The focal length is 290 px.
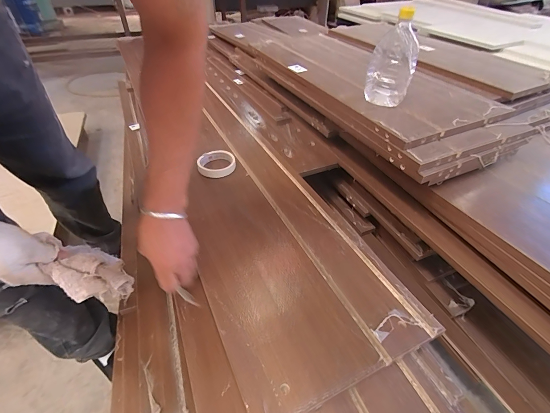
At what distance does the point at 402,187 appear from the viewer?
2.324 ft

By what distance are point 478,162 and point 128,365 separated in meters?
0.870

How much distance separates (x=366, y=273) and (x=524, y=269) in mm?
284

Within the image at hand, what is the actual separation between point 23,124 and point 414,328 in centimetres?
75.7

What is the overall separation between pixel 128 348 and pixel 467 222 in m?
0.744

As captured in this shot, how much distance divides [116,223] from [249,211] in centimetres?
55.2

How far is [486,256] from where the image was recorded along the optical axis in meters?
0.569

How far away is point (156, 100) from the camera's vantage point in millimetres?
393

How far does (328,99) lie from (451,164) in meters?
0.339

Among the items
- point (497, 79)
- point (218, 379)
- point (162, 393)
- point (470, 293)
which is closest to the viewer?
point (218, 379)

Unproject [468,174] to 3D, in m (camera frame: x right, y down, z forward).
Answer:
(0.455, -0.074, 0.687)

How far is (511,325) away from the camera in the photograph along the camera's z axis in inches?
26.27

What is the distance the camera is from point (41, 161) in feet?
1.953

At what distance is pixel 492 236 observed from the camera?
0.548 meters

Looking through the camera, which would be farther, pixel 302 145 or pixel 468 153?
pixel 302 145

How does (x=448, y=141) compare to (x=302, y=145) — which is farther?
(x=302, y=145)

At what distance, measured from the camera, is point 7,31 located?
0.465m

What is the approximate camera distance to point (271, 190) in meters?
0.659

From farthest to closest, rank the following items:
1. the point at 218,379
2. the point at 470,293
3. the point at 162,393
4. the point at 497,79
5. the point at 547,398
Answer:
the point at 497,79 → the point at 470,293 → the point at 547,398 → the point at 162,393 → the point at 218,379

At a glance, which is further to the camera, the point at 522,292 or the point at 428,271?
the point at 428,271

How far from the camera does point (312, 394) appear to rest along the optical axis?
0.357 m

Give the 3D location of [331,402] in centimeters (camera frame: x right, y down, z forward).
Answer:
(7.2, 25.1, 36.2)

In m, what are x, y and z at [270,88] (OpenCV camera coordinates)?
(-0.017, -0.446, 1.101)
